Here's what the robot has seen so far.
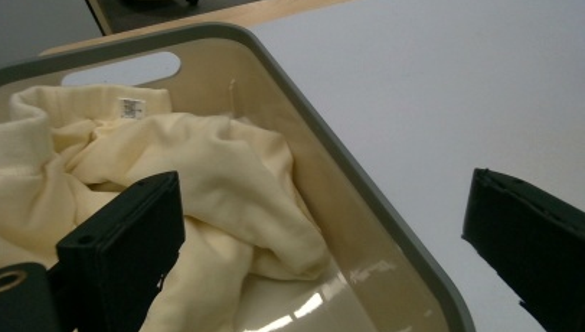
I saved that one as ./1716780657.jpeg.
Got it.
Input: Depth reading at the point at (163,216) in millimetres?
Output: 80
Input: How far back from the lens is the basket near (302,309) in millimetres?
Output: 200
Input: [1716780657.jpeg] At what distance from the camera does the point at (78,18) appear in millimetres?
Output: 1164
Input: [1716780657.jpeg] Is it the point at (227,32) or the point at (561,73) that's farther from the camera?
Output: point at (561,73)
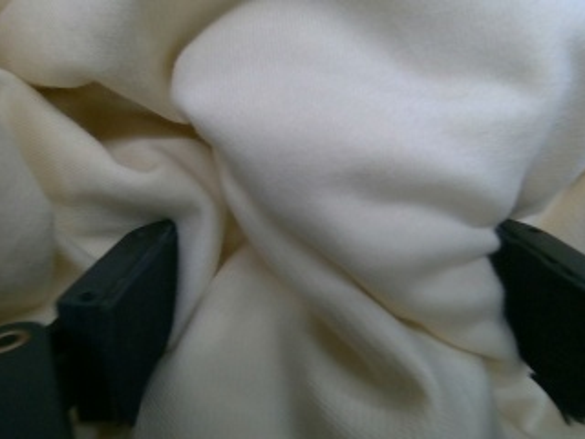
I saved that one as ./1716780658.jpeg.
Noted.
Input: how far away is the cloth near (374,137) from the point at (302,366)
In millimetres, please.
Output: 47
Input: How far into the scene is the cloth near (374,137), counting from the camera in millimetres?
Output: 71
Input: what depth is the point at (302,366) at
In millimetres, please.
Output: 81
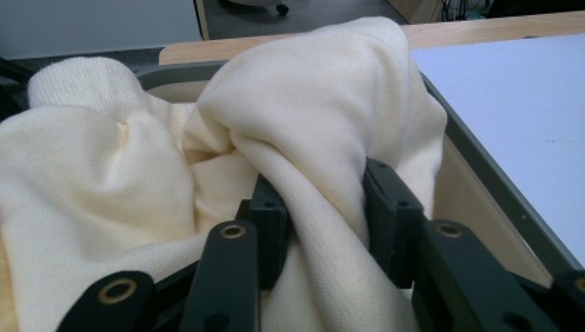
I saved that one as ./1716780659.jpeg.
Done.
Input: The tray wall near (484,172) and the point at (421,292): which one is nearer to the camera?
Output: point at (421,292)
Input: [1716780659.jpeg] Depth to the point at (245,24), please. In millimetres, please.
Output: 1598
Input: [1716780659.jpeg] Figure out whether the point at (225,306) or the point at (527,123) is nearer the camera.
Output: point at (225,306)
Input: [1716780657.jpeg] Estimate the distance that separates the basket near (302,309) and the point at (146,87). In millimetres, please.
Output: 214
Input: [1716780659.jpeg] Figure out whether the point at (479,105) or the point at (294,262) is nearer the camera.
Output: point at (294,262)
